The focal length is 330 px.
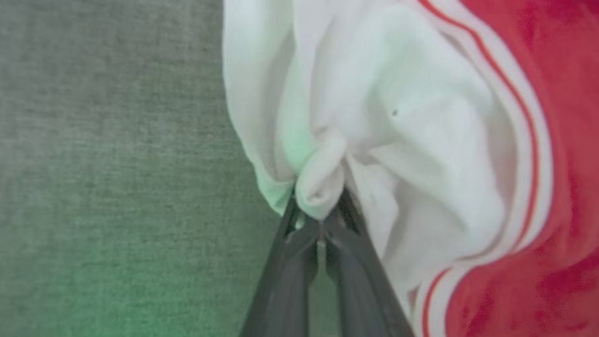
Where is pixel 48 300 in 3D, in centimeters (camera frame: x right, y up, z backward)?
(-6.4, -3.4, -8.9)

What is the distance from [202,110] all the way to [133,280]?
0.160ft

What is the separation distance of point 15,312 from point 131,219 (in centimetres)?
3.7

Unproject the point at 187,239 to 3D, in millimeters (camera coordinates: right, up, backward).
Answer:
(-30, -19, -92)

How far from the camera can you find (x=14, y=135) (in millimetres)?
83

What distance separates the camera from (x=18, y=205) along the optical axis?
3.32 inches

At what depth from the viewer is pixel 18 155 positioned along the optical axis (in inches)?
3.27

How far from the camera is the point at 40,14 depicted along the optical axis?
0.081m

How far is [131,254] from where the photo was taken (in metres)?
0.091

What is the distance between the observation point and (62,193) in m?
0.086

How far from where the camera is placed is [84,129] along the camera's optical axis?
85mm

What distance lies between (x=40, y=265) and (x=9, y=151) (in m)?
0.030

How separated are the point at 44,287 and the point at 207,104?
62mm

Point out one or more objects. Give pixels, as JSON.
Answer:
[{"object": "white sleeve", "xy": [362, 105]}]

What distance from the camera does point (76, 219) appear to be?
0.087 metres
